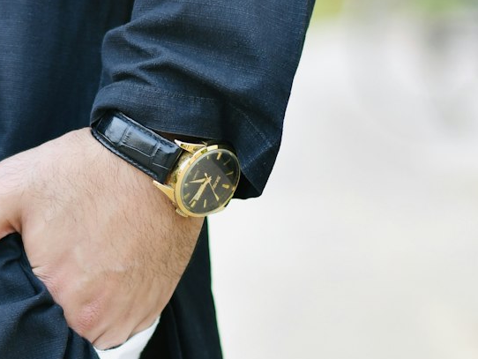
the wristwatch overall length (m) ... 0.075
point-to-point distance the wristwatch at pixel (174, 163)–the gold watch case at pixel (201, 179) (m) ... 0.017
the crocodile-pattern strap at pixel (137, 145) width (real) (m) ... 0.019
